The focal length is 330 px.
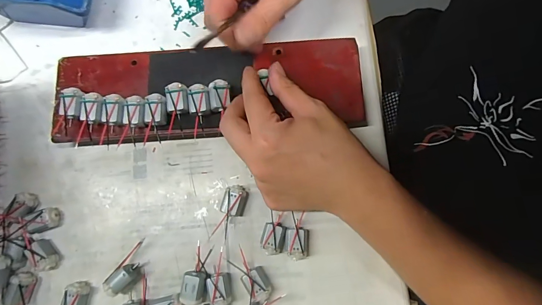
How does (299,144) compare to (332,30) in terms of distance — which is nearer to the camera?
(299,144)

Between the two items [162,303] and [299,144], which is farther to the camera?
[162,303]

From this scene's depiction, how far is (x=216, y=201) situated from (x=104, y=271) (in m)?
0.12

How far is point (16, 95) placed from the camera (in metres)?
0.34

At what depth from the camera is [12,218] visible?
308 mm

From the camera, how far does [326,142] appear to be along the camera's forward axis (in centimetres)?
23.7

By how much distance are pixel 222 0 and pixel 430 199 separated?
290 mm

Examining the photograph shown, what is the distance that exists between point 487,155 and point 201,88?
0.30 m

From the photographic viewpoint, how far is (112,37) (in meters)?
0.35

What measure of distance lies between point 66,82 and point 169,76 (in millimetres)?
105

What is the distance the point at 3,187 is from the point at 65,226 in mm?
76

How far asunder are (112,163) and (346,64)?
9.76 inches

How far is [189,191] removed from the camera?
31.9cm

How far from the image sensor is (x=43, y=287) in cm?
30.7

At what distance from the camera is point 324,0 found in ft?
1.15

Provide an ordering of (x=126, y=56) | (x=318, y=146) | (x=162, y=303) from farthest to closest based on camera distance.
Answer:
(x=126, y=56), (x=162, y=303), (x=318, y=146)

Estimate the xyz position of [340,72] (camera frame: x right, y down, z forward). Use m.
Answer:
(0.064, -0.074, 0.304)

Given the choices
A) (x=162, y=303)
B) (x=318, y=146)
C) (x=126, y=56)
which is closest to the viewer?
(x=318, y=146)

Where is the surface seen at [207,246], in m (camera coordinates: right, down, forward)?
(-0.060, 0.089, 0.309)

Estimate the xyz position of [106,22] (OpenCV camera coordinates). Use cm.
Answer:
(-17.9, -14.1, 35.6)

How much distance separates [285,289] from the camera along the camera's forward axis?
0.981ft

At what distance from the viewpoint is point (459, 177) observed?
35.4 centimetres
